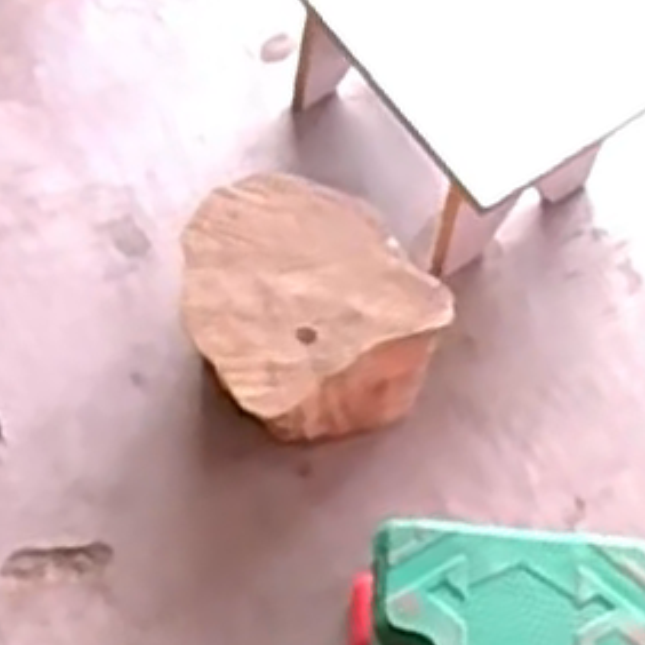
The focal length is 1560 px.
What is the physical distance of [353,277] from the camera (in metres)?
1.378

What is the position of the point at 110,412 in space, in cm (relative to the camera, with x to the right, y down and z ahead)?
(-19.9, 8.5, 145.4)

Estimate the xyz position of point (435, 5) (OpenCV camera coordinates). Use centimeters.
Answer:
(12.2, -34.4, 170.2)

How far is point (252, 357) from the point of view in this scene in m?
1.323

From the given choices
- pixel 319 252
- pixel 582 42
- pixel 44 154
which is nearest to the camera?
pixel 319 252

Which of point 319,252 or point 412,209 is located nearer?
point 319,252

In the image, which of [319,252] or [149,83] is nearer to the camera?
[319,252]

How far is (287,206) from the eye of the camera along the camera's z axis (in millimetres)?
1385

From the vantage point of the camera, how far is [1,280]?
148.4cm

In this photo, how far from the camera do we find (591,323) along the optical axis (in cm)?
159.6

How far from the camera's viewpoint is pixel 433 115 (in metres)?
1.617

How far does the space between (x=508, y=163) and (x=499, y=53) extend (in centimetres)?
12.6

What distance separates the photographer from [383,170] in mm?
1632

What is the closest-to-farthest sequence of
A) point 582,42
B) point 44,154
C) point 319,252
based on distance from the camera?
point 319,252 < point 44,154 < point 582,42

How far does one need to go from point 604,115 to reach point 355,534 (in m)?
0.614

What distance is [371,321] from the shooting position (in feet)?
4.387

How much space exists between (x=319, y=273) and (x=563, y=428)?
1.047ft

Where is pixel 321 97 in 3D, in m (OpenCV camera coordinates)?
(-0.002, -0.234, 1.625)

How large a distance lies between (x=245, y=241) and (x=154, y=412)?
7.73 inches

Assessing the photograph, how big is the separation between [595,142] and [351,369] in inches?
20.38

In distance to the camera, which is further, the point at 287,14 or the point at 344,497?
the point at 287,14

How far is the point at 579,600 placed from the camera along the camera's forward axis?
124.9 centimetres

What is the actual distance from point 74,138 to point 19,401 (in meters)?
0.313
